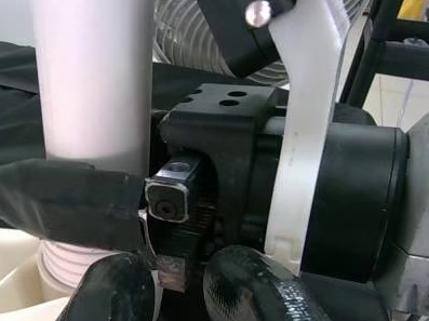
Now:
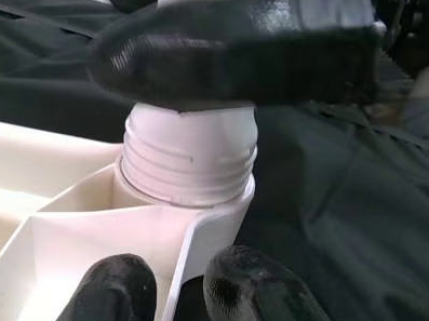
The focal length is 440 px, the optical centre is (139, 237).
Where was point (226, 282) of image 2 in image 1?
on the gripper
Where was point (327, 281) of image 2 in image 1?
hidden
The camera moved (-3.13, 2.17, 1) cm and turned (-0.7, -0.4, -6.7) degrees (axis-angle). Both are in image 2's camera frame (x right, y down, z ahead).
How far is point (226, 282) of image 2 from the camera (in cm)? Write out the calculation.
Match in image 1: it moves with the camera, so can't triangulate
Depth by eye ~ 8.6 cm
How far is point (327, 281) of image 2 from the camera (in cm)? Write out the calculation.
Match in image 1: hidden, so can't triangulate
Depth by eye ~ 21.1 cm
